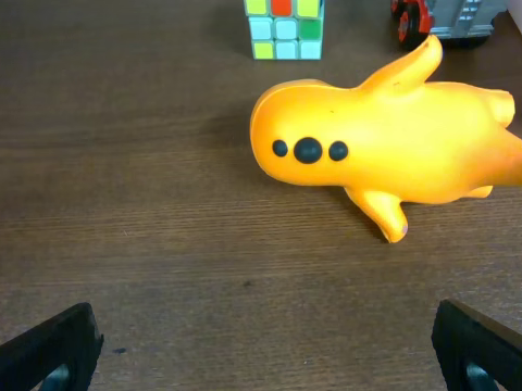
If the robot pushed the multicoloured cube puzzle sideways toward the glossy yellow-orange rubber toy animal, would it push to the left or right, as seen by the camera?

Right

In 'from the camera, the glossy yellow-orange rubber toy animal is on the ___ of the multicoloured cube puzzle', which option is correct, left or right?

Right

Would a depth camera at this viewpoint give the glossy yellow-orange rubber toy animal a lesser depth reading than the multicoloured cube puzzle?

Yes

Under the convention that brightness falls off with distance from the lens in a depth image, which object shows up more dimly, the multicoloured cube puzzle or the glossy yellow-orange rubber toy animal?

The multicoloured cube puzzle

